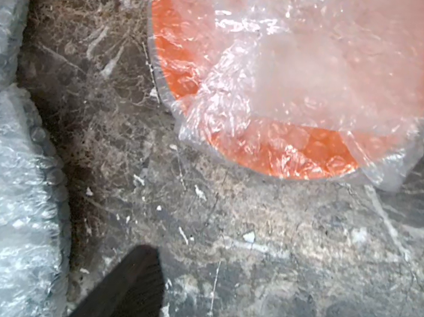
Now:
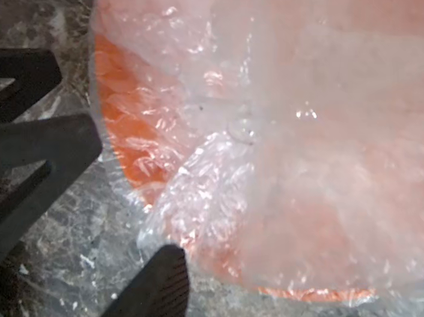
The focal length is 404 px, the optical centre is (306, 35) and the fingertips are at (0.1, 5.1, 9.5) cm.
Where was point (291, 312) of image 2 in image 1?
[297, 209]
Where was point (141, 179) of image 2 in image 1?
[182, 93]
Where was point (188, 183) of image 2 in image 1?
[217, 87]
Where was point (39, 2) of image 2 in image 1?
out of view
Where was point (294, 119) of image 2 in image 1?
[288, 18]
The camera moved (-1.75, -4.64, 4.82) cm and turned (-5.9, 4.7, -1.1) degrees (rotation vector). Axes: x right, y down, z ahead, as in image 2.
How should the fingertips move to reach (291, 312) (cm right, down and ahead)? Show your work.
Match in image 1: (297, 209)
Lens distortion: small
With the camera's turn undone = (297, 209) rotated by (5.9, -4.7, 1.1) degrees = (262, 162)
Parallax in y = 162 - 312 = -150 px
Pixels from centre = 162 - 35 = 127 px
Depth = (focal length * move down - pixels from centre * move ahead) / parallax = (404 * (-4.64) - 127 * 4.82) / (-150) = (-1874.56 - 612.14) / (-150) = -2486.7 / (-150) = 16.6 cm
Right of the camera: about -0.6 cm
Down from the camera: about 10.7 cm
From the fingertips = (right, down, depth) - fingertips = (-0.6, 10.7, 16.6) - (0.1, 5.1, 9.5) = (-0.7, 5.6, 7.1) cm
Would the fingertips close on that exact spot? no
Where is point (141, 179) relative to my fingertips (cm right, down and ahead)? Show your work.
Match in image 1: (182, 93)
Lens distortion: small
With the camera's turn undone = (182, 93) rotated by (5.9, -4.7, 1.1) degrees = (145, 49)
Parallax in y = 49 - 179 = -130 px
Pixels from centre = 49 - 35 = 14 px
Depth = (focal length * move down - pixels from centre * move ahead) / parallax = (404 * (-4.64) - 14 * 4.82) / (-130) = (-1874.56 - 67.48) / (-130) = -1942.04 / (-130) = 14.9 cm
Right of the camera: about -6.1 cm
Down from the camera: about 5.0 cm
From the fingertips = (right, down, depth) - fingertips = (-6.1, 5.0, 14.9) - (0.1, 5.1, 9.5) = (-6.2, -0.1, 5.4) cm
Would the fingertips close on that exact spot? no
